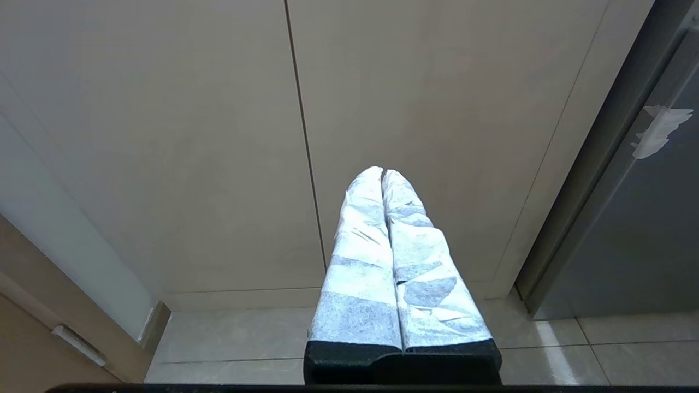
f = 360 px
**How far is the surface at 569,351 from me, looking through this camera?
a: 634 millimeters
b: 396 millimeters
c: 1014 millimeters**
c

**Is the surface at 28,108 further back in the scene than the surface at 104,283?
a: Yes
b: No**
b

**Which one's nearer, the surface at 203,67 or the surface at 110,313?
a: the surface at 110,313
b: the surface at 203,67**
b

**Based on this photo, what's the distance between the surface at 110,313 and the surface at 203,67?
a: 689 millimeters
b: 1304 millimeters**
a

**If you stretched a string from the surface at 214,308 straight to the surface at 104,283, how long would it be?
a: 237 millimeters
b: 165 millimeters
c: 489 millimeters
d: 341 millimeters**
d

